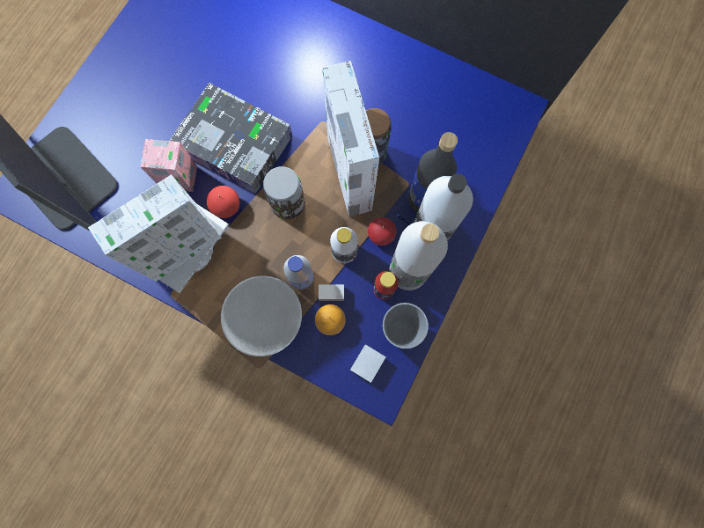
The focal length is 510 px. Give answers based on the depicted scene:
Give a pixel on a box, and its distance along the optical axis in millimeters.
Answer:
(350, 137), 906 millimeters

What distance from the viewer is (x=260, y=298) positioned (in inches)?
44.43

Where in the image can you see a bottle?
[298, 272]

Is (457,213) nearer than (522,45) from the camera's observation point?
Yes

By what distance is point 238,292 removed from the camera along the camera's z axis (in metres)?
1.096

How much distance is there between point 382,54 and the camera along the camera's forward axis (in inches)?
50.34

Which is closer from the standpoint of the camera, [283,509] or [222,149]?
[222,149]

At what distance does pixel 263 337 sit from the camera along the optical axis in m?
1.111

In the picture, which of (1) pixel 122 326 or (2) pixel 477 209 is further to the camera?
(1) pixel 122 326

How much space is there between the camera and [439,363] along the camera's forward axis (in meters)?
1.939

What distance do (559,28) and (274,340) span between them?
87.8cm

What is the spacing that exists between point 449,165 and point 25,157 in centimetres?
80.4

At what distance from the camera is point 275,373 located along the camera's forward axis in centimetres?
192.5

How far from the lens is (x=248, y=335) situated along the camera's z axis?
110.6 centimetres

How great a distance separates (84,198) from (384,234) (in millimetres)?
695

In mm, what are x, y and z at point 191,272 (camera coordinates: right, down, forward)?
(-328, 17, 1044)

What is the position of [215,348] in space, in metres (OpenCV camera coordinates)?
(-0.520, 0.320, 1.944)

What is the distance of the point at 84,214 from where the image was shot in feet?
3.347

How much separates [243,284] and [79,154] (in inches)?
20.53

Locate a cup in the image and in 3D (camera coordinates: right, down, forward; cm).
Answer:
(405, 326), at (11.7, 13.6, 112.4)
